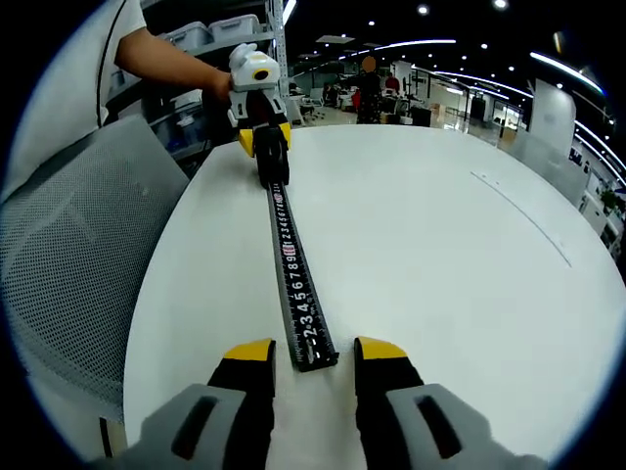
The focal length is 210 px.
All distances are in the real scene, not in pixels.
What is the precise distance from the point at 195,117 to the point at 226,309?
1242mm

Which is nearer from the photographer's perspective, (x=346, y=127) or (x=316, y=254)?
(x=316, y=254)

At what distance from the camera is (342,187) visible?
0.281 meters

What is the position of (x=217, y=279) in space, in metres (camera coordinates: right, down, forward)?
(-0.091, 0.034, 0.172)

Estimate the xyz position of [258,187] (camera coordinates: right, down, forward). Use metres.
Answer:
(-0.089, -0.083, 0.299)

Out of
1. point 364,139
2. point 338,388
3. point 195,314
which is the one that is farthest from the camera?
point 364,139

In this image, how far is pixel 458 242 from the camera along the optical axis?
190mm

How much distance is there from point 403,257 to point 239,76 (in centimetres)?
34.2

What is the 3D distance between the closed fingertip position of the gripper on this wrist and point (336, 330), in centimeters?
1.4

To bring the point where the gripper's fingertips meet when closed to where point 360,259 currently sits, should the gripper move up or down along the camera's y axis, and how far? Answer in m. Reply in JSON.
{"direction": "up", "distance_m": 0.046}

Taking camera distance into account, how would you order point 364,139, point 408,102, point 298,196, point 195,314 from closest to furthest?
point 195,314, point 298,196, point 364,139, point 408,102

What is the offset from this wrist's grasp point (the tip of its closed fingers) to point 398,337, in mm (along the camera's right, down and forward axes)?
(53, 5, 1)

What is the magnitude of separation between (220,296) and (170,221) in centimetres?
17.9

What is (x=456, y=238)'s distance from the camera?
0.195m

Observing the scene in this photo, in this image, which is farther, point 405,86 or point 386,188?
point 405,86

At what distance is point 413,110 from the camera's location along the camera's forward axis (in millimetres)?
3435

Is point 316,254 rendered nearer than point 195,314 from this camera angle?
No

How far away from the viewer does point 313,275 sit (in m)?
0.172

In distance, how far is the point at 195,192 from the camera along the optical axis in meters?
0.314

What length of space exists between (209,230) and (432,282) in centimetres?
24.6

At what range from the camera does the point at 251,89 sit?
0.883 ft

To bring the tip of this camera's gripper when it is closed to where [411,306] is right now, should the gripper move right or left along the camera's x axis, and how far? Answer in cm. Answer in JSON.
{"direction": "right", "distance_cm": 6.8}

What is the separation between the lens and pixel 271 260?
18.7 centimetres

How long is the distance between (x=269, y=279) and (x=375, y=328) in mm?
94

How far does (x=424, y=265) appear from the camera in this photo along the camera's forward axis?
17.2 cm

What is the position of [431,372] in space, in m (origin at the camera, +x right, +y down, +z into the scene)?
(0.077, 0.087, 0.103)

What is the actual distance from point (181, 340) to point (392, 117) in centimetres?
469.4
